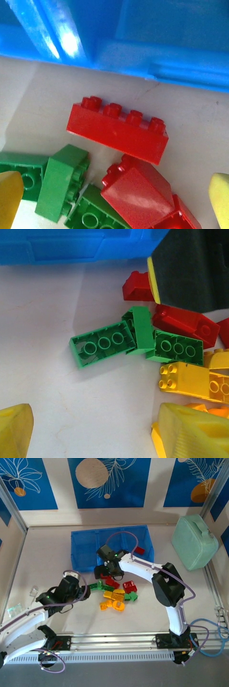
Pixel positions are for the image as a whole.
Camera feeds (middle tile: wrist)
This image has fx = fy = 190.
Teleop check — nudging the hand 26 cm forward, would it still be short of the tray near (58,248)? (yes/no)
no

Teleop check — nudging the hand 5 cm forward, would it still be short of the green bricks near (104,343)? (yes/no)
yes

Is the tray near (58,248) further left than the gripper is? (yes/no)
yes

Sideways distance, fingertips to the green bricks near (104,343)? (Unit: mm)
right 10 mm

